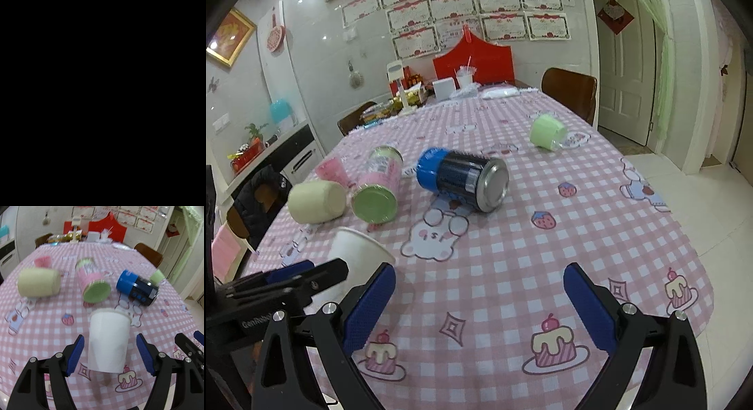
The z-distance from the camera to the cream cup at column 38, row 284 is 0.181 m.
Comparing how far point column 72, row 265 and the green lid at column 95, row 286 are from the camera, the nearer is the green lid at column 95, row 286.
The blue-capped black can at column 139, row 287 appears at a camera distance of 0.229 m.
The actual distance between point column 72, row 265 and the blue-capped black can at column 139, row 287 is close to 0.275 m.
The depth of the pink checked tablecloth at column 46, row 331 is 0.171 m.
